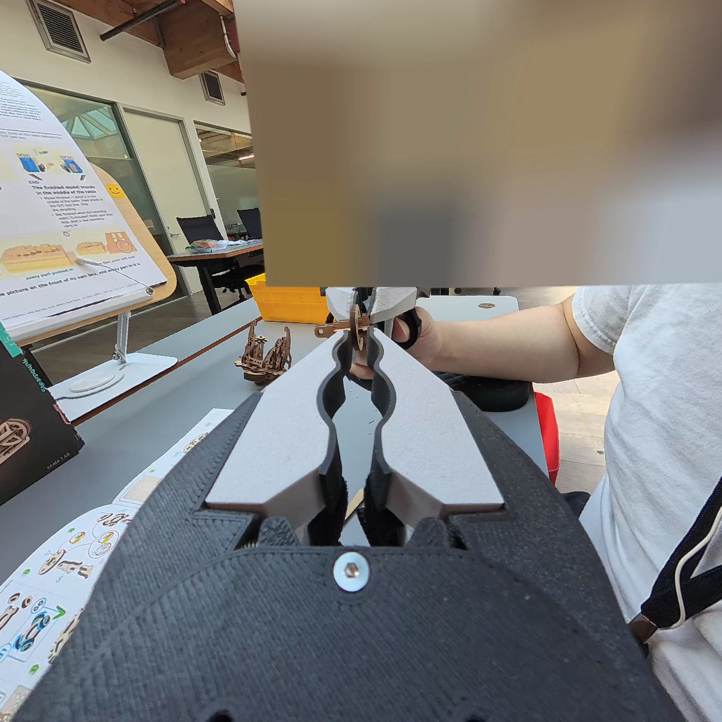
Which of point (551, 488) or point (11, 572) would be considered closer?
point (551, 488)

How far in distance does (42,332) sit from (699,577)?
63.5 centimetres

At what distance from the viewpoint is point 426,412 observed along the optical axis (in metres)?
0.087

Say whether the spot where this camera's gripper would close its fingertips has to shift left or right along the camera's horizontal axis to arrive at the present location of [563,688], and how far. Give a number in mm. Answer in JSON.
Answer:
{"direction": "right", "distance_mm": 27}

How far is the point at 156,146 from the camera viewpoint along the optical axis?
4.203 meters

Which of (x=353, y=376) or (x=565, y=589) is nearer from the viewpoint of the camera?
(x=565, y=589)

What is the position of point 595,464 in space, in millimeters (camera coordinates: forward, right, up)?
(1149, 891, -392)

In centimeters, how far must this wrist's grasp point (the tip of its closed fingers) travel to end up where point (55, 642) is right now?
27.1

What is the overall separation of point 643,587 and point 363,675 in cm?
24.5

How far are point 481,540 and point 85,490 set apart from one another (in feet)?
1.351

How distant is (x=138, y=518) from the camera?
6.2 cm

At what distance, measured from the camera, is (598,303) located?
0.993ft

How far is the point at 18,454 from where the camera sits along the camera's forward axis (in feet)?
1.036

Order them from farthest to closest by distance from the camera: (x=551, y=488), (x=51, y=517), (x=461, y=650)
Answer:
(x=51, y=517)
(x=551, y=488)
(x=461, y=650)

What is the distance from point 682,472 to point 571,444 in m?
1.306

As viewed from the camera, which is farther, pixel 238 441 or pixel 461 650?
pixel 238 441

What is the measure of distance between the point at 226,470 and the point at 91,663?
3.4 cm

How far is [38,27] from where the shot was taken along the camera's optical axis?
300.7 centimetres

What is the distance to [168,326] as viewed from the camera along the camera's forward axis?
3378 millimetres

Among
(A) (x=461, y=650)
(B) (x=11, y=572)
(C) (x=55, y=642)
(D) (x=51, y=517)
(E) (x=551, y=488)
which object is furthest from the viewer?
(D) (x=51, y=517)

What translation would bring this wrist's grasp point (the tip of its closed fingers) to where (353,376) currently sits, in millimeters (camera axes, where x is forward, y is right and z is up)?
(138, -6, -29)

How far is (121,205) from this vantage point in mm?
509

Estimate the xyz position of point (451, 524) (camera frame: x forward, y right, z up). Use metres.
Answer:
(0.061, 0.018, -0.033)

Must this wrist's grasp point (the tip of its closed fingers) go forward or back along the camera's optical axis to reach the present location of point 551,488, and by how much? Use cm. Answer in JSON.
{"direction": "back", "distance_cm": 8.6}

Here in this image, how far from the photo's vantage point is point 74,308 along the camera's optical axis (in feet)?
1.378

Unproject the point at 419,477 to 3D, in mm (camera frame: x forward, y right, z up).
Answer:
(69, 13, -27)

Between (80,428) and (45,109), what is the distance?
0.477 metres
